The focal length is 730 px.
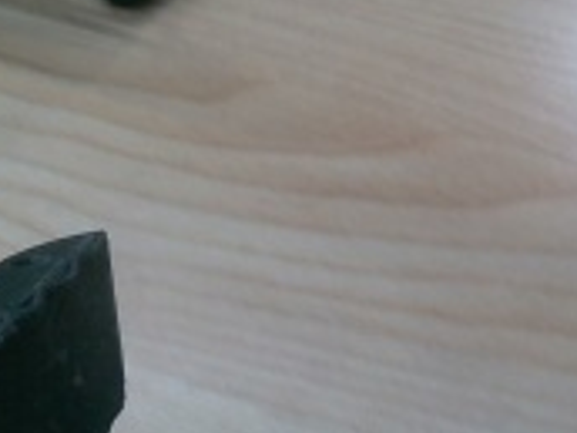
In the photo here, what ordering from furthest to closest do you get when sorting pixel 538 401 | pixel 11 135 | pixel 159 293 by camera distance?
pixel 11 135 > pixel 159 293 > pixel 538 401

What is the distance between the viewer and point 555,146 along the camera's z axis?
7.08 inches

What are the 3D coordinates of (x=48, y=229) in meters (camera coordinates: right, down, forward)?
(-0.055, 0.003, 0.179)

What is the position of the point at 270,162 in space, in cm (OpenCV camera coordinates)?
(-0.4, -1.3, 18.6)

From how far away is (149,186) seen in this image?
0.184 metres

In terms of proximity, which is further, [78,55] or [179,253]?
[78,55]

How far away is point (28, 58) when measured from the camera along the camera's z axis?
0.218 m

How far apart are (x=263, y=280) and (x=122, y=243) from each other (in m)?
0.035

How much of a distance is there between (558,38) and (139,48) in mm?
121

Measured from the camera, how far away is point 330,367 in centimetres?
15.0

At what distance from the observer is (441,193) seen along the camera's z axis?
0.175 meters

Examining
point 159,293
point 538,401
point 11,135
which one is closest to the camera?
point 538,401

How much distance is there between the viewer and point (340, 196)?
17.7 cm

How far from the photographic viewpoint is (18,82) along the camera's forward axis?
0.212m

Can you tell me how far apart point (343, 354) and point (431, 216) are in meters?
0.041

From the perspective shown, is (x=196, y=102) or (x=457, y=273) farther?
(x=196, y=102)

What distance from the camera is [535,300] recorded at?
0.505 ft

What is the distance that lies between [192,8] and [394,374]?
13.3cm

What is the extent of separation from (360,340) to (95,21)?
13.2 centimetres

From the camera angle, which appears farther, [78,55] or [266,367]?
[78,55]

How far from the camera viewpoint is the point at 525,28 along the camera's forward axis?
0.683ft

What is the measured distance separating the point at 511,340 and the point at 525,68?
86mm

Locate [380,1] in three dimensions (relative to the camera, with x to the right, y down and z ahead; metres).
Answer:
(0.029, -0.066, 0.221)
